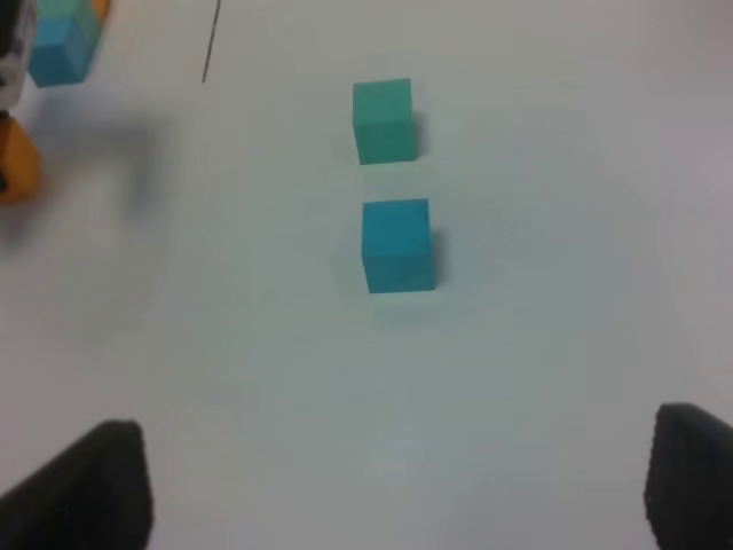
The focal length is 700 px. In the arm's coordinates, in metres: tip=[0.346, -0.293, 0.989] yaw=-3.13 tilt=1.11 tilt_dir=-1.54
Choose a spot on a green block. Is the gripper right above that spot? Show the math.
Green block: pixel (384, 120)
Where the gripper would land: below the picture
Offset right in the picture ≈ 0.013 m
Offset up in the picture ≈ 0.302 m
Picture right, in the arm's axes = (cos(yaw), sin(yaw)) = (cos(-3.13), sin(-3.13)) = (-1.000, -0.012)
Picture up, in the arm's axes = (-sin(yaw), cos(yaw)) = (0.012, -1.000)
Move = offset right × picture right + offset up × picture up = 0.013 × (-1.000, -0.012) + 0.302 × (0.012, -1.000) = (-0.009, -0.302) m
Goal = tip + move = (0.346, -0.293) + (-0.009, -0.302) = (0.337, -0.595) m
Distance to move = √((-0.009)² + (-0.302)²) = 0.302 m
Lined up (within 0.02 m)? 0.302 ≥ 0.02, so no
